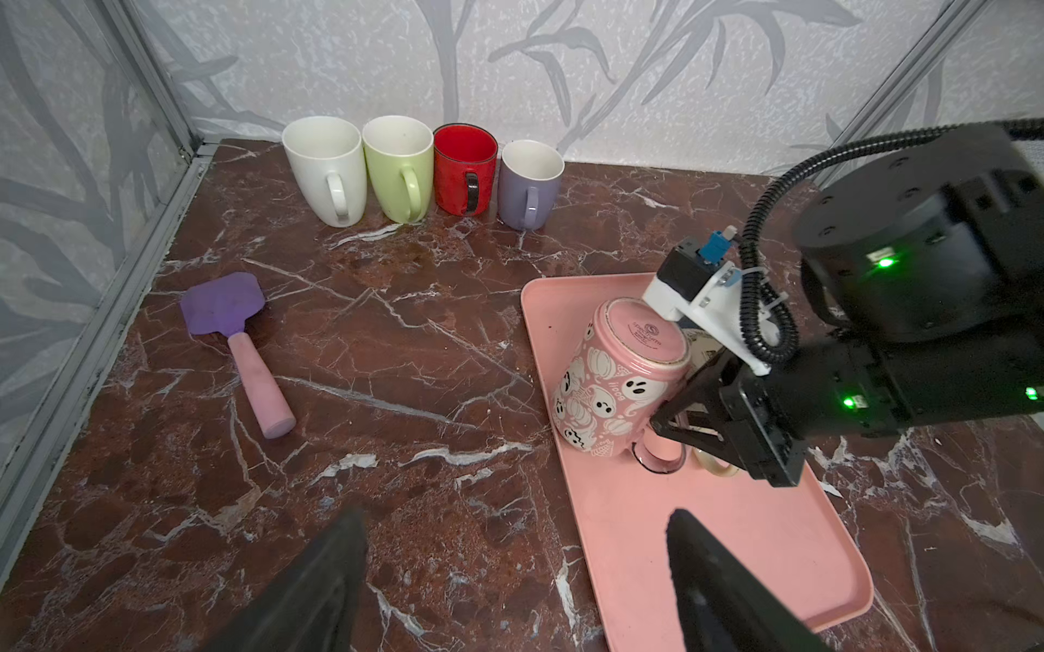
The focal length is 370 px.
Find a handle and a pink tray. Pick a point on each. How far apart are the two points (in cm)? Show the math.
Handle: at (266, 399), depth ≈ 32.2 cm
Pink tray: at (781, 528), depth ≈ 36.0 cm
Offset in the image plane ≈ 49.7 cm
Depth offset = 36.0 − 32.2 = 3.8 cm
Total distance = √(offset in the image plane² + depth offset²) = √(49.7² + 3.8²) = 49.8 cm
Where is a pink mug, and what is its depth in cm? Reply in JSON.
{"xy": [628, 365], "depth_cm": 27.3}
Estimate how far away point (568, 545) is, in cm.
32.3
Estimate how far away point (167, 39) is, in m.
0.474
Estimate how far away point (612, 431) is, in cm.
31.4
